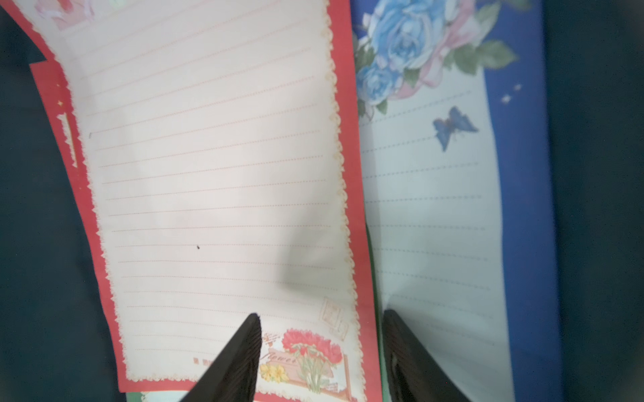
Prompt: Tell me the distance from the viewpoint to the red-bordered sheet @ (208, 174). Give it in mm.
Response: Approximately 109 millimetres.

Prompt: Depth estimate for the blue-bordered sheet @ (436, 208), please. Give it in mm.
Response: Around 74 millimetres.

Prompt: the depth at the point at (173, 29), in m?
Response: Somewhere near 0.098 metres.

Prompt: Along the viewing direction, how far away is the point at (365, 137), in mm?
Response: Estimated at 82 millimetres.

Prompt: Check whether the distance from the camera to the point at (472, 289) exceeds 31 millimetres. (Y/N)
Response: Y

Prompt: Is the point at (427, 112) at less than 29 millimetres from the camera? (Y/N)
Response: N

